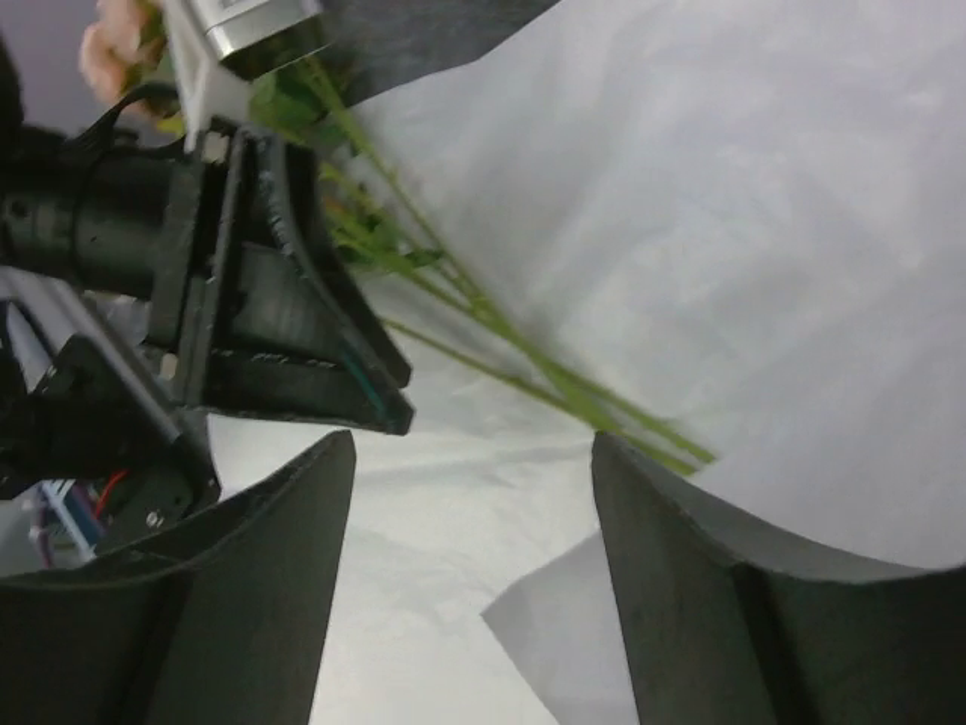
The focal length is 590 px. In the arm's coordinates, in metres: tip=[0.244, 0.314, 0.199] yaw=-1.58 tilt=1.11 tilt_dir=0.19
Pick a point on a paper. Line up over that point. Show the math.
Paper: pixel (699, 189)
Where the gripper would land: (609, 466)
Error right in the picture: about 0.059 m
Error up in the picture: about 0.150 m
Picture right, in the arm's axes = (cos(yaw), sin(yaw)) = (cos(-1.58), sin(-1.58)) = (-0.009, -1.000)
Picture up, in the arm's axes = (-sin(yaw), cos(yaw)) = (1.000, -0.009)
Move = error right * picture right + error up * picture up = 0.059 * (-0.009, -1.000) + 0.150 * (1.000, -0.009) = (0.149, -0.060) m
New position = tip + move = (0.244, 0.314) + (0.149, -0.060) = (0.393, 0.254) m
Distance to move = sqrt(0.149^2 + (-0.060)^2) = 0.161 m
Already lined up (within 0.02 m)? 0.161 >= 0.02, so no
